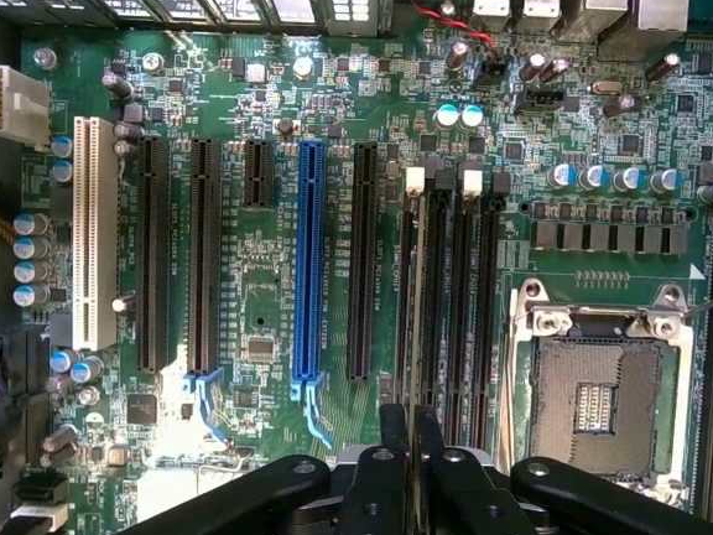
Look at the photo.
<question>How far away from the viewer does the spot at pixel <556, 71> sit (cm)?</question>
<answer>17.7</answer>
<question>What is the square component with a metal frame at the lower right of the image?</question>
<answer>A CPU socket</answer>
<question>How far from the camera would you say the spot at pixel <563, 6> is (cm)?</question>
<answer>17.4</answer>
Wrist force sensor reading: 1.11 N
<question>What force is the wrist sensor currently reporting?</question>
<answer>1.11 N</answer>
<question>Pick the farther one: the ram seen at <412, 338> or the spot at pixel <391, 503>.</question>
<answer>ram seen at <412, 338></answer>
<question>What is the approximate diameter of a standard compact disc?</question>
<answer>12 centimetres</answer>
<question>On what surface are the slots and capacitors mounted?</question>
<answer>A green computer motherboard</answer>
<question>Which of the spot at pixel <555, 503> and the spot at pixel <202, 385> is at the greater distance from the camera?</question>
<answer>spot at pixel <202, 385></answer>
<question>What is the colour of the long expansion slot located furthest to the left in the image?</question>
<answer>White or cream</answer>
